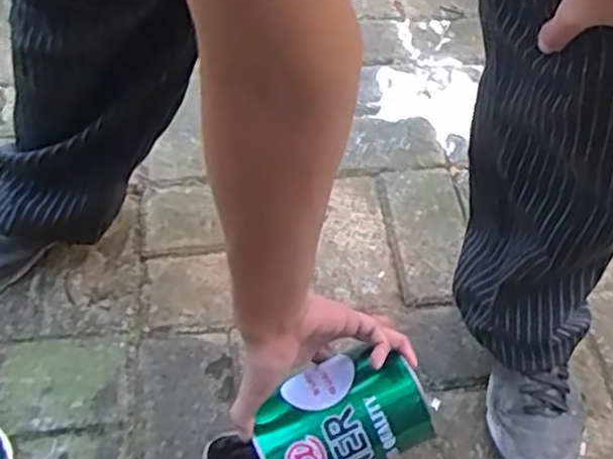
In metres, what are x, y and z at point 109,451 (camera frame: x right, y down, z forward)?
(-0.205, 0.231, 0.780)

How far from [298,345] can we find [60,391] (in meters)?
0.387

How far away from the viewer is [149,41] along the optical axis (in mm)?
643

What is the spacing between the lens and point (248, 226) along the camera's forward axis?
40.6cm

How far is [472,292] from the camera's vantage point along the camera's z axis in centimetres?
78.8

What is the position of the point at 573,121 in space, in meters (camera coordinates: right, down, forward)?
(0.194, -0.079, 0.515)

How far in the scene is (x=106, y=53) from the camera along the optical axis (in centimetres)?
64.2

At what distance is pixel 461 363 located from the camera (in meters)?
0.857

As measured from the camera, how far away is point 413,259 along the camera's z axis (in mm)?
929

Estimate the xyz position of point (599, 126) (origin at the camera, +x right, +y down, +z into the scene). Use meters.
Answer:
(0.209, -0.074, 0.504)

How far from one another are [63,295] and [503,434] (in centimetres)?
53.0

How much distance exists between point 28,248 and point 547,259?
1.937ft

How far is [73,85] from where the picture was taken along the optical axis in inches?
26.41

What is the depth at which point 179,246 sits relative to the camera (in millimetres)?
929

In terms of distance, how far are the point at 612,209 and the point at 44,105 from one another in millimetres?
522

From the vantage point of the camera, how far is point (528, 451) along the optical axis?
752 millimetres
